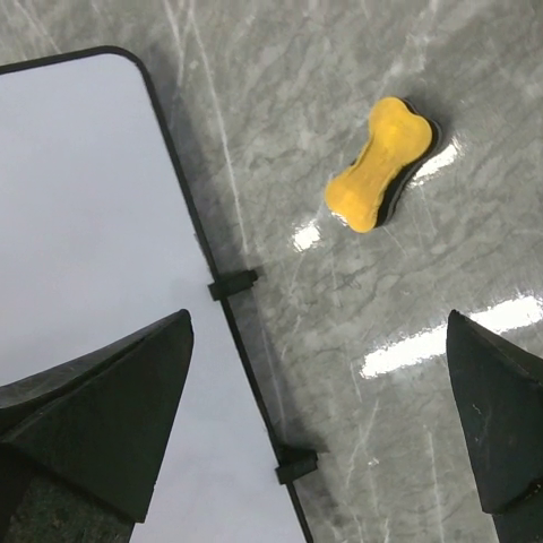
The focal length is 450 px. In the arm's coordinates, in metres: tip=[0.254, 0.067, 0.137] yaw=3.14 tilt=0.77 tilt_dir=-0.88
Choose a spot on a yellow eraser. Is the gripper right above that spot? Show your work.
Yellow eraser: at (403, 140)
Spot straight below the gripper: (445, 243)
Offset right in the picture ~ -0.020 m
Offset up in the picture ~ 0.057 m
Picture right, in the arm's axes = (cos(yaw), sin(yaw)) = (cos(3.14), sin(3.14)) = (-1.000, 0.002)
Picture up, in the arm's axes = (-sin(yaw), cos(yaw)) = (-0.002, -1.000)
Move = offset right * picture right + offset up * picture up = -0.020 * (-1.000, 0.002) + 0.057 * (-0.002, -1.000) = (0.020, -0.057) m
Goal = tip + move = (0.254, 0.067) + (0.020, -0.057) = (0.274, 0.010) m
Length of the move = sqrt(0.020**2 + (-0.057)**2) = 0.060 m
Lined up (within 0.02 m)? 0.060 >= 0.02, so no
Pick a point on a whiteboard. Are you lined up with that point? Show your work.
Whiteboard: at (80, 251)
Spot straight below the gripper: (445, 243)
Offset right in the picture ~ -0.223 m
Offset up in the picture ~ -0.016 m
Picture right, in the arm's axes = (cos(yaw), sin(yaw)) = (cos(3.14), sin(3.14)) = (-1.000, 0.002)
Picture up, in the arm's axes = (-sin(yaw), cos(yaw)) = (-0.002, -1.000)
Move = offset right * picture right + offset up * picture up = -0.223 * (-1.000, 0.002) + (-0.016) * (-0.002, -1.000) = (0.223, 0.016) m
Goal = tip + move = (0.254, 0.067) + (0.223, 0.016) = (0.477, 0.083) m
Length of the move = sqrt(0.223**2 + 0.016**2) = 0.224 m
Lined up (within 0.02 m)? 0.224 >= 0.02, so no
